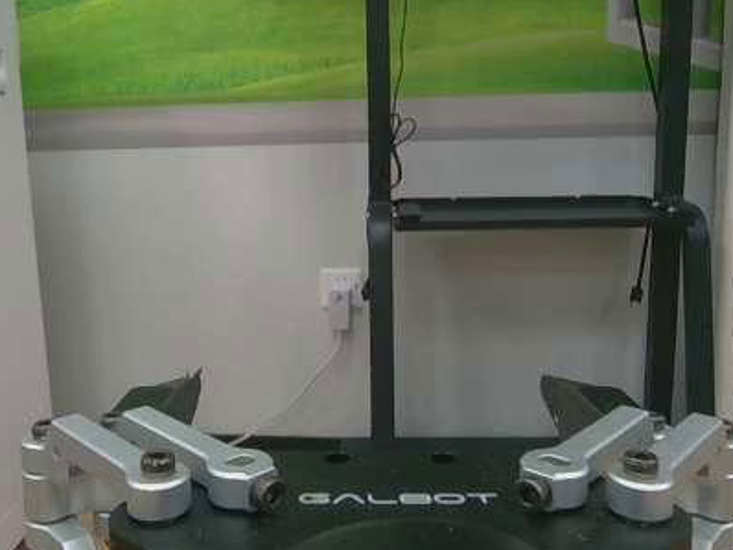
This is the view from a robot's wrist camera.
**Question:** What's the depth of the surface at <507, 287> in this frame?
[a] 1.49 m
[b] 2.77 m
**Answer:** [a] 1.49 m

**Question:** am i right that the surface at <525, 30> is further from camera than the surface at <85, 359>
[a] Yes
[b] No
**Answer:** [b] No

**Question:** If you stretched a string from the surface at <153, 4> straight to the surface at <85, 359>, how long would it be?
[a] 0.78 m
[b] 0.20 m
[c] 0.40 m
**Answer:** [a] 0.78 m

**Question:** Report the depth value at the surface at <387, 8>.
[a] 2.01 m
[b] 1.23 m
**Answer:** [b] 1.23 m

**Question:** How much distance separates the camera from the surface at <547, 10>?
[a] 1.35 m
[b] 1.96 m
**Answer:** [a] 1.35 m

